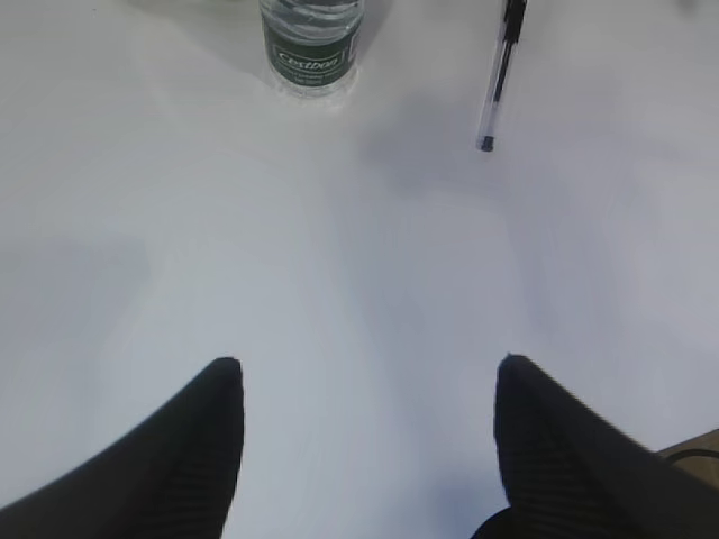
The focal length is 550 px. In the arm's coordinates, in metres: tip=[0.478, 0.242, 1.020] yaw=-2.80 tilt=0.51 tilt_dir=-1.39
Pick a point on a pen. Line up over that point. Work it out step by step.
Pen: pixel (488, 112)
Going straight down, the gripper lands at: (331, 349)
Error right in the picture ≈ 0.109 m
Error up in the picture ≈ 0.165 m
Picture right, in the arm's axes = (cos(yaw), sin(yaw)) = (cos(-2.80), sin(-2.80)) = (-0.942, -0.335)
Picture up, in the arm's axes = (-sin(yaw), cos(yaw)) = (0.335, -0.942)
Move = error right · picture right + error up · picture up = 0.109 · (-0.942, -0.335) + 0.165 · (0.335, -0.942) = (-0.047, -0.192) m
New position = tip + move = (0.478, 0.242) + (-0.047, -0.192) = (0.431, 0.050) m
Length of the move = √((-0.047)² + (-0.192)²) = 0.198 m
Lined up before moving (within 0.02 m)? 0.198 ≥ 0.02, so no
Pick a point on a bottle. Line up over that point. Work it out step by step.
Bottle: pixel (310, 34)
Going straight down, the gripper lands at: (331, 349)
Error right in the picture ≈ -0.016 m
Error up in the picture ≈ 0.170 m
Picture right, in the arm's axes = (cos(yaw), sin(yaw)) = (cos(-2.80), sin(-2.80)) = (-0.942, -0.335)
Picture up, in the arm's axes = (-sin(yaw), cos(yaw)) = (0.335, -0.942)
Move = error right · picture right + error up · picture up = -0.016 · (-0.942, -0.335) + 0.170 · (0.335, -0.942) = (0.072, -0.155) m
New position = tip + move = (0.478, 0.242) + (0.072, -0.155) = (0.550, 0.087) m
Length of the move = √(0.072² + (-0.155)²) = 0.171 m
Lined up before moving (within 0.02 m)? 0.171 ≥ 0.02, so no
